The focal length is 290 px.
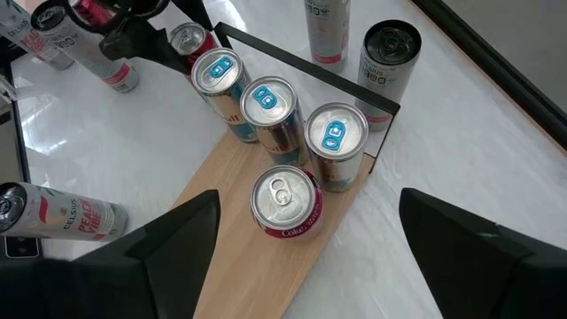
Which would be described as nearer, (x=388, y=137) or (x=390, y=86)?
(x=390, y=86)

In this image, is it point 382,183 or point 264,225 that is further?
point 382,183

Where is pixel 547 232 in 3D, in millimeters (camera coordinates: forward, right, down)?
(339, 314, 87)

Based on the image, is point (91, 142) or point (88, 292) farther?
point (91, 142)

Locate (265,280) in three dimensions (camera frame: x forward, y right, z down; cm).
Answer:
(33.6, -2.1, 14.1)

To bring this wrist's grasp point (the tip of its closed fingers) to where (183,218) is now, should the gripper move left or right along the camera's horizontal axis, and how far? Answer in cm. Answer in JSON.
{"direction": "left", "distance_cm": 3.8}

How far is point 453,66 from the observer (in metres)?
0.430

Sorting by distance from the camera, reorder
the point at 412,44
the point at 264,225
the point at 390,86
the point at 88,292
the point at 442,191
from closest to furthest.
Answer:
the point at 88,292 < the point at 264,225 < the point at 412,44 < the point at 390,86 < the point at 442,191

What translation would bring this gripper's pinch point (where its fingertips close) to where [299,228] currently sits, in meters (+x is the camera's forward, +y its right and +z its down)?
(0.122, 0.003, 0.037)

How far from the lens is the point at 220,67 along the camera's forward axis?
0.917ft

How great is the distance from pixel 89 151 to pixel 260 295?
15.40 inches

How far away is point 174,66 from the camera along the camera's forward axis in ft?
1.180

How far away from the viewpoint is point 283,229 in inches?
9.07

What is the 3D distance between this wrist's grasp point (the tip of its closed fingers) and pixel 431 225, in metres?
0.041

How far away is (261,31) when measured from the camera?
1.696ft

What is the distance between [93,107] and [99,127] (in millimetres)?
48

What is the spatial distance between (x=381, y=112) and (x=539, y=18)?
111.6 cm

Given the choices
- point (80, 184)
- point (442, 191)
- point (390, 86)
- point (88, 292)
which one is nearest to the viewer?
point (88, 292)

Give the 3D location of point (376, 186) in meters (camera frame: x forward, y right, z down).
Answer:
(0.391, 0.127, 0.037)

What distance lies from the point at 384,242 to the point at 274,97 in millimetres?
237

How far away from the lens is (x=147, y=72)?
1.751ft

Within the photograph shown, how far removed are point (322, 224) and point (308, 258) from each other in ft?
0.139

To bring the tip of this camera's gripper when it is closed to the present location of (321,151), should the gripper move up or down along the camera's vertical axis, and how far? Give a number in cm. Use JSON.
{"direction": "up", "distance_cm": 2.5}

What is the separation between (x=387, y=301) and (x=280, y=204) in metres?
0.214

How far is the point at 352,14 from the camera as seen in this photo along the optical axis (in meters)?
0.494

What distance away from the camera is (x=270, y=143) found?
0.283 metres

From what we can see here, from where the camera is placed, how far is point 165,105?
50.2cm
